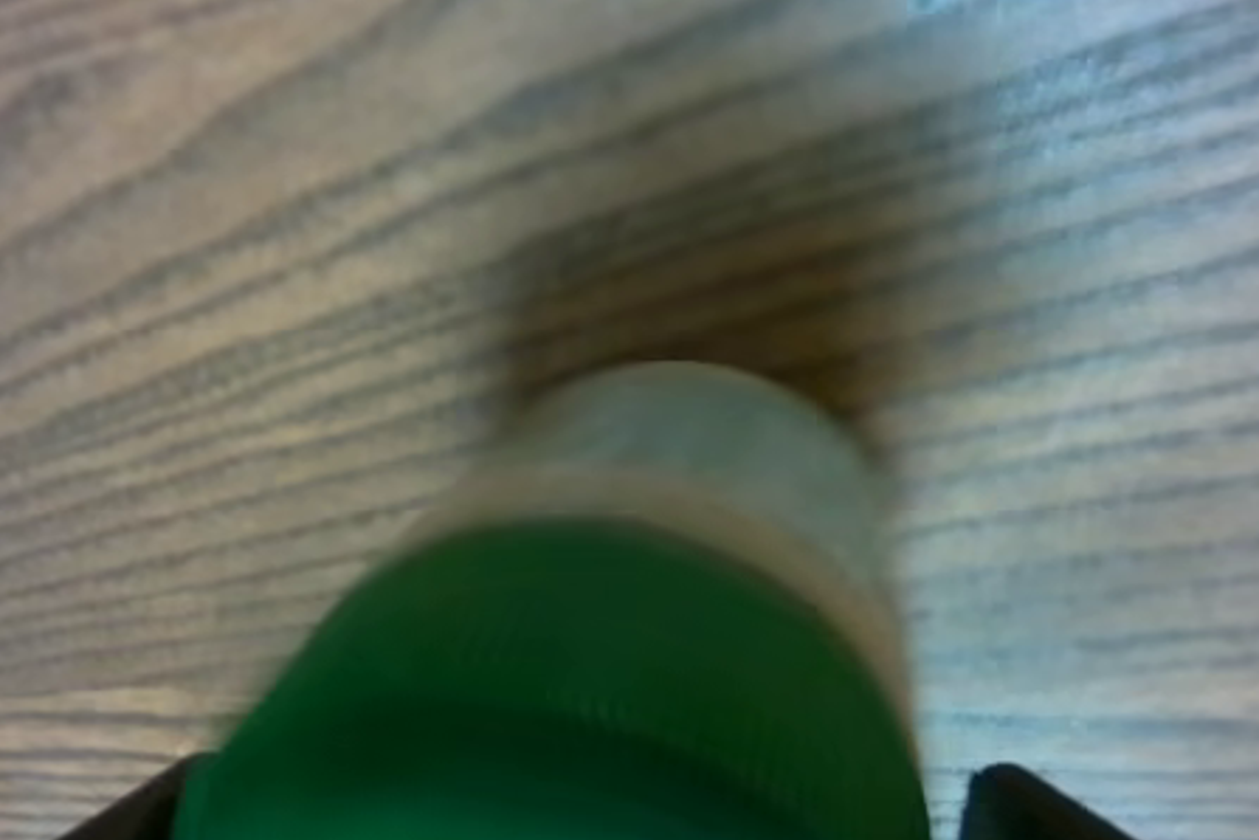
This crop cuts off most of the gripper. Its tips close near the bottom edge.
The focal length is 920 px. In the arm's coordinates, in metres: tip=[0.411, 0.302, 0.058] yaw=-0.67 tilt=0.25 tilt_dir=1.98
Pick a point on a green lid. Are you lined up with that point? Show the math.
Green lid: at (564, 773)
Going straight down, the gripper lands at: (712, 564)
Gap right in the picture: about 0.000 m
Gap up in the picture: about 0.021 m, ignoring height (the point only appears below the landing spot because of the viewpoint)
Picture right, in the arm's axes = (cos(yaw), sin(yaw)) = (cos(-0.67), sin(-0.67)) = (0.784, -0.621)
Picture up, in the arm's axes = (-sin(yaw), cos(yaw)) = (0.621, 0.784)
Move = gap right * picture right + gap up * picture up = 0.000 * (0.784, -0.621) + 0.021 * (0.621, 0.784) = (0.013, 0.016) m
Goal = tip + move = (0.411, 0.302) + (0.013, 0.016) = (0.424, 0.318) m
Distance to move = sqrt(0.013^2 + 0.016^2) = 0.021 m
Lined up (within 0.02 m)? 0.021 >= 0.02, so no
